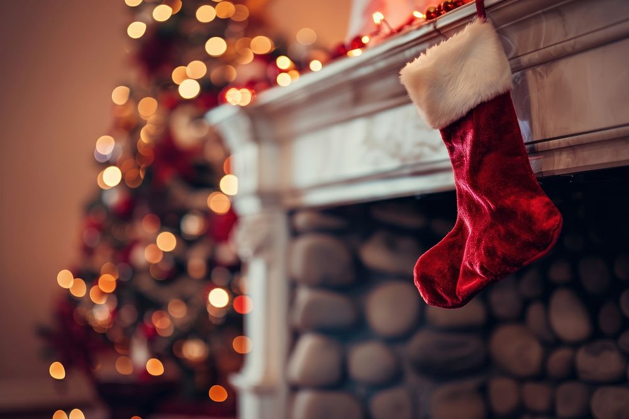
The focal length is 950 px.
What's the span of the gray stone at (446,352) along its longest direction?
1: 0.35 metres
2: 0.16 metres
3: 0.77 metres
4: 0.07 metres
2
From the camera's point of view, is the gray stone at (446,352) or the white trim farther away?
1: the white trim
2: the gray stone
2
